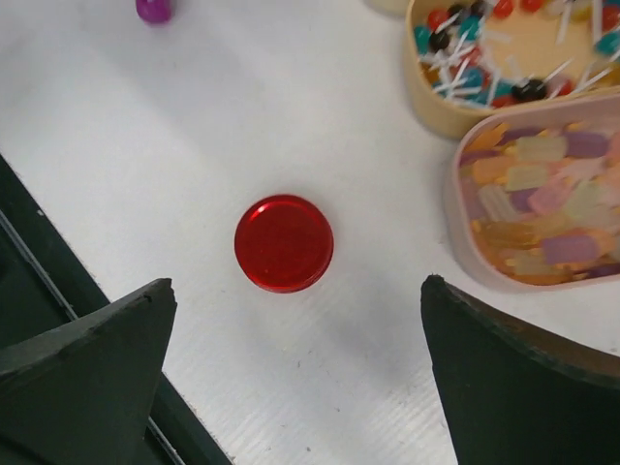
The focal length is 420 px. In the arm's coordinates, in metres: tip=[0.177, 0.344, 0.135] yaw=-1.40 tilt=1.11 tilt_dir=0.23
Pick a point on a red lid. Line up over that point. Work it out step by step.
Red lid: at (283, 239)
Spot straight below the gripper: (323, 307)
Offset right in the picture ≈ -0.024 m
Offset up in the picture ≈ 0.042 m
Picture right, in the arm's axes = (cos(yaw), sin(yaw)) = (cos(-1.40), sin(-1.40)) = (0.170, -0.985)
Picture up, in the arm's axes = (-sin(yaw), cos(yaw)) = (0.985, 0.170)
Move = offset right * picture right + offset up * picture up = -0.024 * (0.170, -0.985) + 0.042 * (0.985, 0.170) = (0.037, 0.031) m
Goal = tip + move = (0.177, 0.344) + (0.037, 0.031) = (0.214, 0.375) m
Length of the move = sqrt(0.037^2 + 0.031^2) = 0.048 m
Lined up before the move (within 0.02 m)? 0.048 >= 0.02, so no
